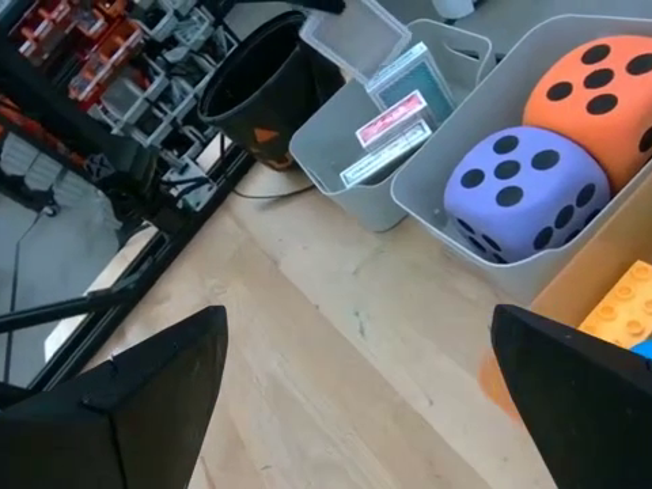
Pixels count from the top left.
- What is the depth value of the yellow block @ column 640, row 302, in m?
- 0.26 meters or so.
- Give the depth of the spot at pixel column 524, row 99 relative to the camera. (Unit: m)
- Somewhere near 0.37 meters.
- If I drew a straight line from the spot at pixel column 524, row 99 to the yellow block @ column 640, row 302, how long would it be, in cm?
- Approximately 19 centimeters.
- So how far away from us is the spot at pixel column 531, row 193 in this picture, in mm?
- About 273 millimeters.
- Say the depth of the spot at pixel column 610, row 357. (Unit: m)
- About 0.07 meters from the camera.
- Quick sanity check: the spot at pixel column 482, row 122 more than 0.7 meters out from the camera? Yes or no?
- no
